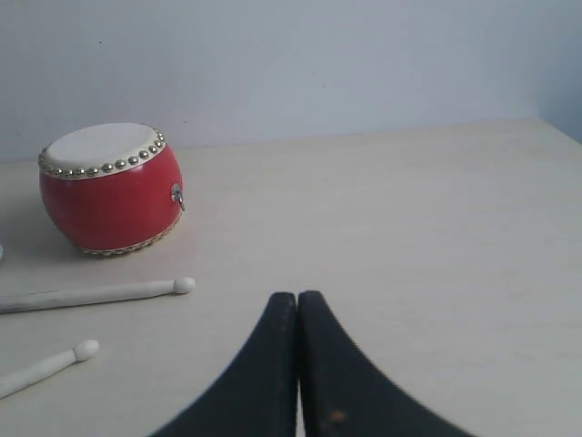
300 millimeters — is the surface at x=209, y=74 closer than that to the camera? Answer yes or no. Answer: No
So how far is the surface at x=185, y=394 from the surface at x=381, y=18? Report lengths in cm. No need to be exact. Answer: 53 centimeters
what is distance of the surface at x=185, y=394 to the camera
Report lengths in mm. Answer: 325 millimeters
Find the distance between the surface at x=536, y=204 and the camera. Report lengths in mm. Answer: 507 millimeters
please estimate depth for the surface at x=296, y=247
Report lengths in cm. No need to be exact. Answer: 47 centimeters
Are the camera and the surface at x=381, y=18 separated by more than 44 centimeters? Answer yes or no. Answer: Yes
